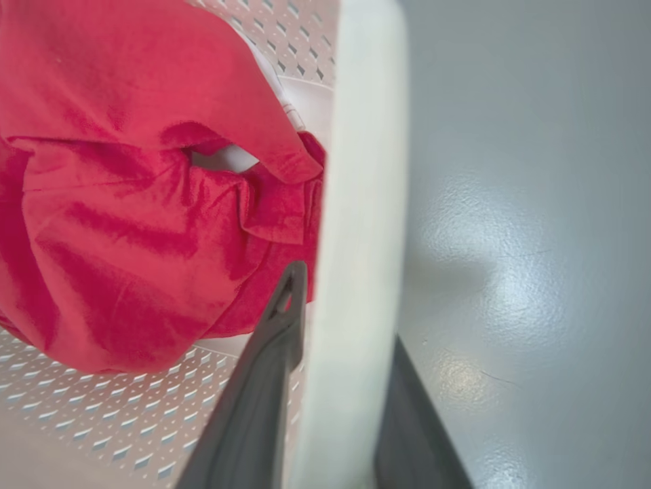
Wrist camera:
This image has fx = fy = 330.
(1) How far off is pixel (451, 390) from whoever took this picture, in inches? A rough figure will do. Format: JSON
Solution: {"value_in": 7}
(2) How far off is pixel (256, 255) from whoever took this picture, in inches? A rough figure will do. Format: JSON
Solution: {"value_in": 6}
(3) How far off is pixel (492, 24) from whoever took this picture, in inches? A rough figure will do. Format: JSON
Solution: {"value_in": 6}
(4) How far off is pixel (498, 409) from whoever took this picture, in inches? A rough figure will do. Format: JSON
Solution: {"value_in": 7}
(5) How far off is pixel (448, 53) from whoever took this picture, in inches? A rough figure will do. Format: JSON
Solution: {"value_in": 7}
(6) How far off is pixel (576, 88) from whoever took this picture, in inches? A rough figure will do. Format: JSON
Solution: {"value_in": 6}
